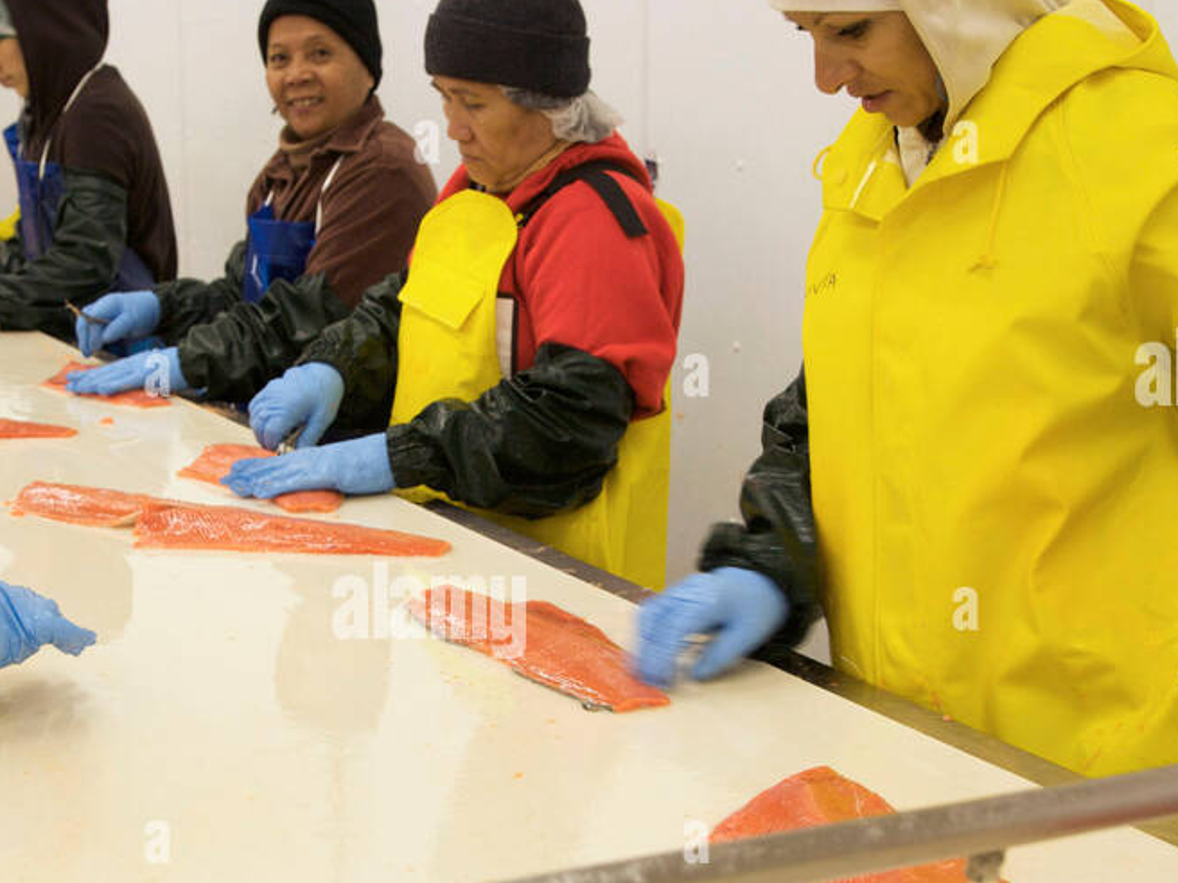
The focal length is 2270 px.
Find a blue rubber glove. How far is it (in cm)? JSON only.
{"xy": [318, 469], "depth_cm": 295.8}
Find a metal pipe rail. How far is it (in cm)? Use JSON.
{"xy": [719, 878], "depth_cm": 122.1}
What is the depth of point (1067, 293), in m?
1.966
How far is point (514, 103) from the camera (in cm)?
295.4
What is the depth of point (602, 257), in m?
2.878
